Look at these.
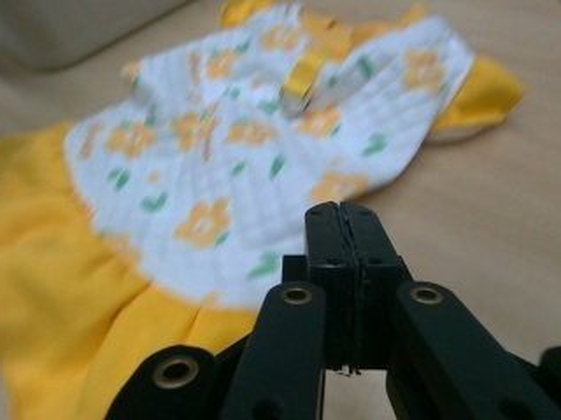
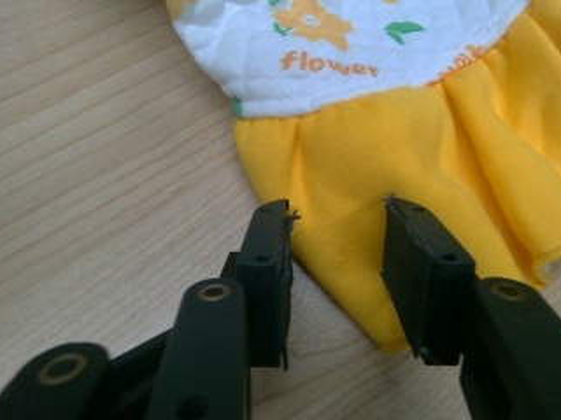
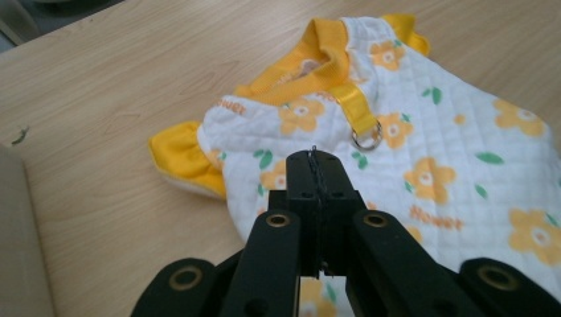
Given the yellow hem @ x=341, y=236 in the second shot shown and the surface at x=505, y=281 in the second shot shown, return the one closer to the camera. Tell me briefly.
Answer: The surface at x=505, y=281 in the second shot shown.
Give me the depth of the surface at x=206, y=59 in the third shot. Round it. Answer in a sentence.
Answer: The depth is 28 centimetres.
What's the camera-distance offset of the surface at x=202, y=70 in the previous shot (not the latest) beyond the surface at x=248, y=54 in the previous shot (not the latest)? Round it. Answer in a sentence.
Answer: The surface at x=202, y=70 in the previous shot (not the latest) is 3 centimetres farther back.
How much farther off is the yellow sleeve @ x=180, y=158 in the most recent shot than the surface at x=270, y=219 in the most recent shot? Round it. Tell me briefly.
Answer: Estimated 12 centimetres.
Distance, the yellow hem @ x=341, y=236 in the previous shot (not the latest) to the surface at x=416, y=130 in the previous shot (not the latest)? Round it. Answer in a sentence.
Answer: I get 4 centimetres.
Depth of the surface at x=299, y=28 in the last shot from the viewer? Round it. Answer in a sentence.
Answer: That's 29 centimetres.
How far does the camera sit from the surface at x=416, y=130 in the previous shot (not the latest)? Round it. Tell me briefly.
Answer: Looks like 10 centimetres.
